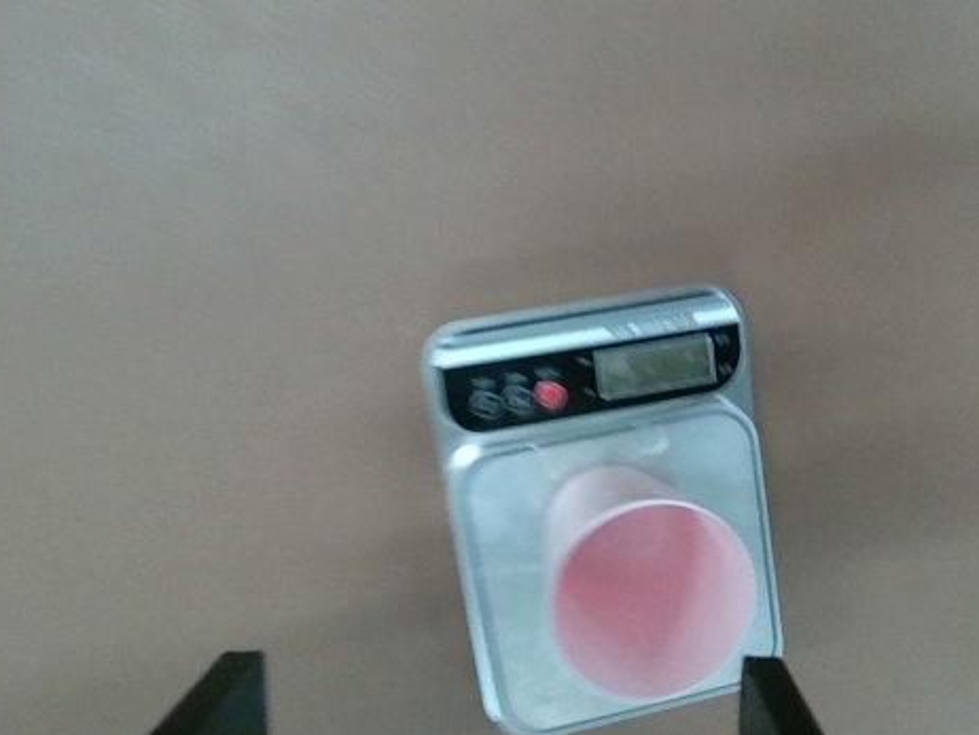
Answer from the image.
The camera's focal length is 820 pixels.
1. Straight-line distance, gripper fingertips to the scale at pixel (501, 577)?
7.5 inches.
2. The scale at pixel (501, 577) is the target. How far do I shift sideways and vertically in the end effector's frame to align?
0.6 inches to the left, 1.8 inches down.
